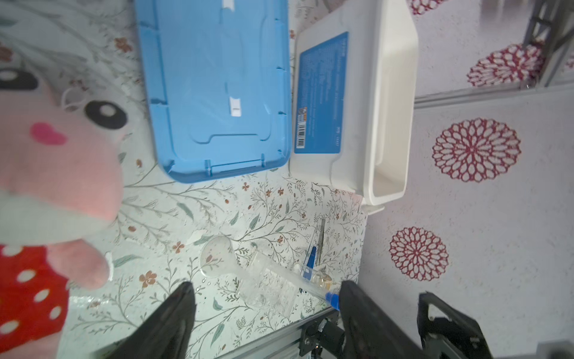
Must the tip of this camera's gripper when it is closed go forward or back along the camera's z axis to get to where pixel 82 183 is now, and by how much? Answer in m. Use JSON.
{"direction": "forward", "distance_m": 0.044}

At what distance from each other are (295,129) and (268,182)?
11.5cm

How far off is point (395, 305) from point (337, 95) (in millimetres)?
786

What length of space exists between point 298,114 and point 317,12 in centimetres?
24.4

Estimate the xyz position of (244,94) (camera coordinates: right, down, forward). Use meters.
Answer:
(-0.040, -0.125, 0.321)

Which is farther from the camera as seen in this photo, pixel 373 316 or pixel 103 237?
pixel 103 237

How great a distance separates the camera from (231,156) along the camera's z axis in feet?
1.030

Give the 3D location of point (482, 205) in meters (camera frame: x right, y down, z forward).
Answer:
(0.680, 0.084, 0.639)

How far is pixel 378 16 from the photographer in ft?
0.893

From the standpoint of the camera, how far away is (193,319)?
9.6 cm

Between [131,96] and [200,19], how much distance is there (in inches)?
5.21

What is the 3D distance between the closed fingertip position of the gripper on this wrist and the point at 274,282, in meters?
0.354

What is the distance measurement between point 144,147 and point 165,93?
0.214 feet

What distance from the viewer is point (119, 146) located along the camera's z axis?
0.715 ft

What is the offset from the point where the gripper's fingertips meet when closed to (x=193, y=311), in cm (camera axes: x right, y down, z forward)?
(-3.6, 0.9, 0.3)

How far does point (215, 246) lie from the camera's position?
0.313 metres

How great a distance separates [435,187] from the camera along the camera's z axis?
28.59 inches

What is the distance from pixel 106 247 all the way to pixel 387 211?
2.922ft

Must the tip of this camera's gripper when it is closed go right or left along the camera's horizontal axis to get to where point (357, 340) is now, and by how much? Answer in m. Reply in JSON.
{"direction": "right", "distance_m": 0.037}

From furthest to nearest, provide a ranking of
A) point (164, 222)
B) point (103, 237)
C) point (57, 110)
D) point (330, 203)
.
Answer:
point (330, 203) > point (164, 222) > point (103, 237) > point (57, 110)

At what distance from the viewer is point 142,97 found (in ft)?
0.754

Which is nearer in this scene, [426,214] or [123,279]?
[123,279]

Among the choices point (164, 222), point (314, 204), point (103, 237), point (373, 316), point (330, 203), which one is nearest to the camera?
point (373, 316)

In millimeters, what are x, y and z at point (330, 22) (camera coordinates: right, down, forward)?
(103, -248, 340)

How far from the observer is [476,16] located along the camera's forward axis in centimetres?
47.6

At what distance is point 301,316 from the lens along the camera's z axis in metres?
0.508

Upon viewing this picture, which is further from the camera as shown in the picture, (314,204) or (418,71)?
(418,71)
